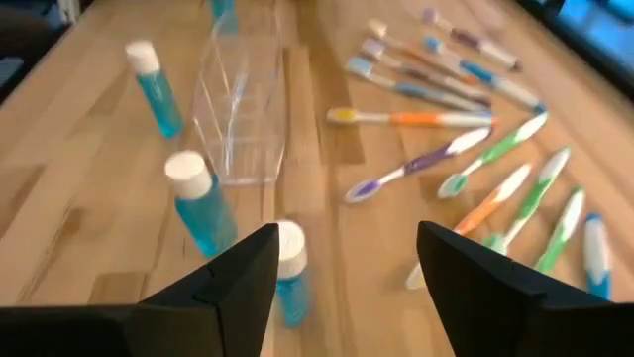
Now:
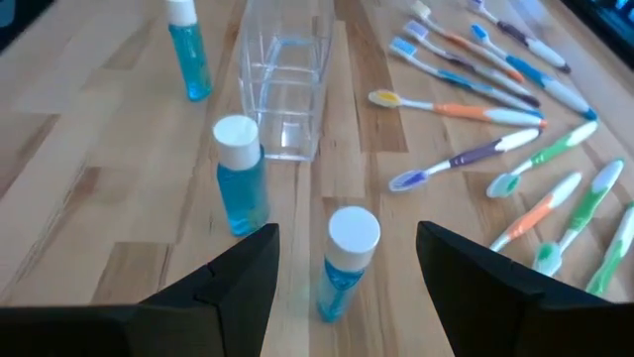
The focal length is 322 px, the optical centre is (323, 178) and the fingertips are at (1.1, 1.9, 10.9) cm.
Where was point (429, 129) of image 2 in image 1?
[385, 139]
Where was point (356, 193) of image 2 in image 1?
[316, 207]
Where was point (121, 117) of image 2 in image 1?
[102, 159]
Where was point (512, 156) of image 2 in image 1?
[464, 155]
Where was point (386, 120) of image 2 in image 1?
[346, 134]
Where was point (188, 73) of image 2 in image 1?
[159, 114]
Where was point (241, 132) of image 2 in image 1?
[189, 167]
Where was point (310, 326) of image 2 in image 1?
[275, 333]
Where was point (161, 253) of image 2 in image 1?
[140, 281]
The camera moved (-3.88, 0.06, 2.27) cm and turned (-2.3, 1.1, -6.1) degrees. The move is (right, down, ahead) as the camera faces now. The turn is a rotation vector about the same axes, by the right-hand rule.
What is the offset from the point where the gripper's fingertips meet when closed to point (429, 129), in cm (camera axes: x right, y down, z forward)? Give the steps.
Same point in image 1: (385, 139)
Lens distortion: small
Without the rotation = (385, 139) rotated by (2.3, -1.1, 6.1) degrees = (383, 133)
Parallax in x = 383 − 429 = -46 px
Pixels from centre = 383 − 323 = 60 px
Depth = (focal length × move right − pixels from centre × move ahead) ÷ parallax = (322 × (-3.88) − 60 × 2.27) ÷ (-46) = (-1249.36 − 136.2) ÷ (-46) = -1385.56 ÷ (-46) = 30.1 cm
Right of the camera = (x − centre x) × depth ÷ focal length = (429 − 323) × 30.1 ÷ 322 = 9.9 cm
Down from the camera = (y − centre y) × depth ÷ focal length = (129 − 178) × 30.1 ÷ 322 = -4.6 cm
Offset = (right, down, depth) − fingertips = (9.9, -4.6, 30.1) − (1.1, 1.9, 10.9) = (8.8, -6.5, 19.2) cm
Is that point where the fingertips would close? no
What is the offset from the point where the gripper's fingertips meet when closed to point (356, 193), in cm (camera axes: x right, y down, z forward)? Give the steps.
Same point in image 1: (316, 207)
Lens distortion: small
Without the rotation = (316, 207) rotated by (2.3, -1.1, 6.1) degrees = (308, 193)
Parallax in x = 308 − 356 = -48 px
Pixels from centre = 308 − 323 = -15 px
Depth = (focal length × move right − pixels from centre × move ahead) ÷ parallax = (322 × (-3.88) − (-15) × 2.27) ÷ (-48) = (-1249.36 − (-34.05)) ÷ (-48) = -1215.31 ÷ (-48) = 25.3 cm
Right of the camera = (x − centre x) × depth ÷ focal length = (356 − 323) × 25.3 ÷ 322 = 2.6 cm
Down from the camera = (y − centre y) × depth ÷ focal length = (193 − 178) × 25.3 ÷ 322 = 1.2 cm
Offset = (right, down, depth) − fingertips = (2.6, 1.2, 25.3) − (1.1, 1.9, 10.9) = (1.5, -0.7, 14.4) cm
Is that point where the fingertips would close? no
